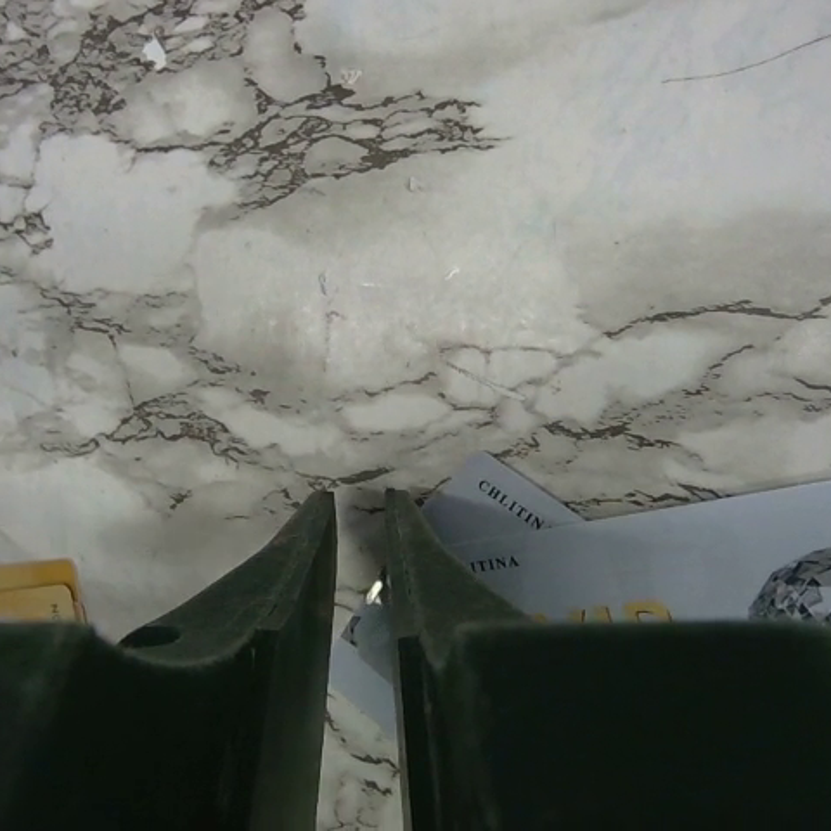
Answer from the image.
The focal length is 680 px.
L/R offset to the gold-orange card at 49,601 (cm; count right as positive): -9
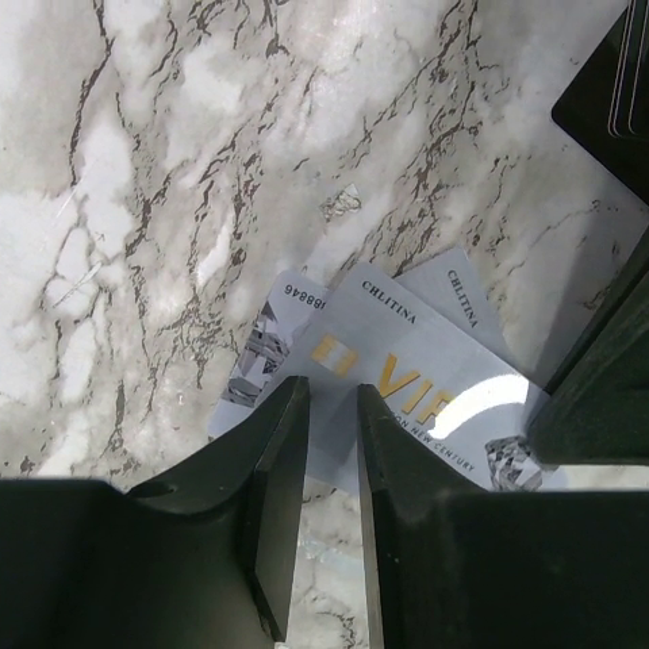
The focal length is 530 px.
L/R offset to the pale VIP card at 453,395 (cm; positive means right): 4
